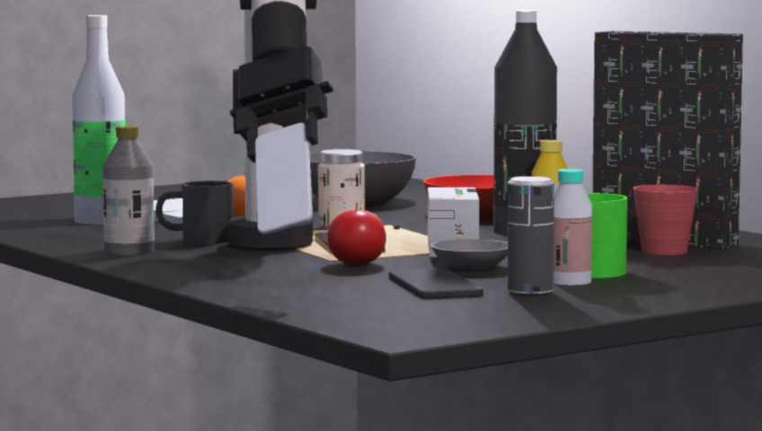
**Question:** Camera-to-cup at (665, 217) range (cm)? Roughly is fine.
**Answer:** 262 centimeters.

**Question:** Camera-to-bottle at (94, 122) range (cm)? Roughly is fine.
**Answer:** 292 centimeters.

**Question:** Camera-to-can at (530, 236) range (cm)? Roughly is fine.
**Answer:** 231 centimeters.

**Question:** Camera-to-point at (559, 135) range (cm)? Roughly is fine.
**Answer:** 317 centimeters.

